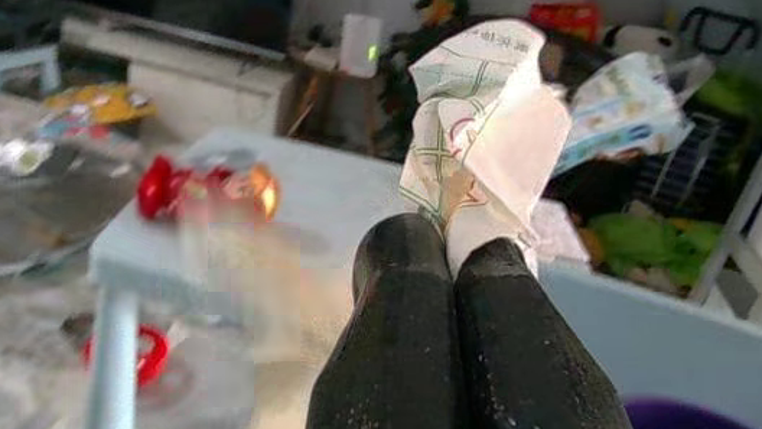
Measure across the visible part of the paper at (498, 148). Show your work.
Actual size ≈ 2.7 cm
Endpoints: (412, 140), (559, 154)
Size in pixels = √((559 - 412)² + (154 - 140)²) = 148 px
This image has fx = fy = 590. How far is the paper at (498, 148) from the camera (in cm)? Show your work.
Depth = focal length × actual size / size in pixels = 590 × 2.7 / 148 = 10.8 cm
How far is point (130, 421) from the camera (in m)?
0.902
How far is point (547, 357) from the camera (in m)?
0.061
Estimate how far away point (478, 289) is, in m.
0.073
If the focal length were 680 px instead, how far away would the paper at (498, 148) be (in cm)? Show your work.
Depth = focal length × actual size / size in pixels = 680 × 2.7 / 148 = 12.4 cm
